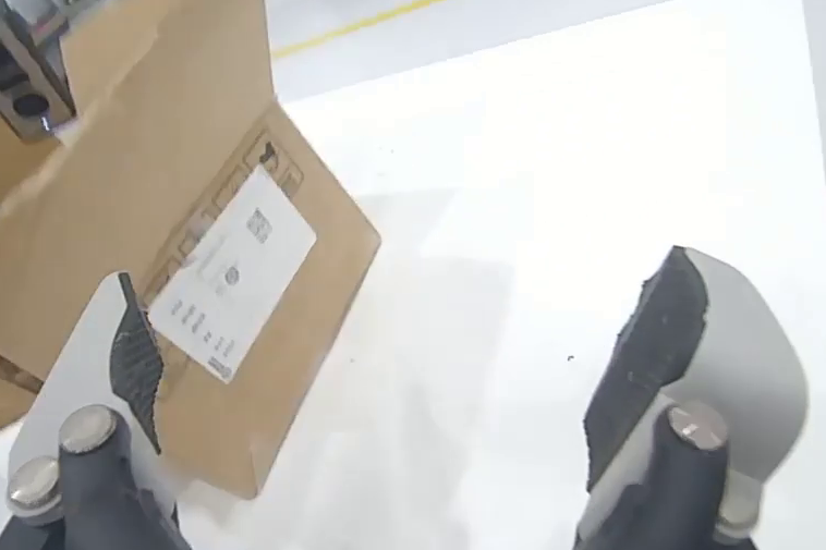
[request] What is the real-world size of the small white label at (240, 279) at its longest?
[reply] 12.7 cm.
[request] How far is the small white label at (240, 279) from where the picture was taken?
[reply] 35.1 cm.
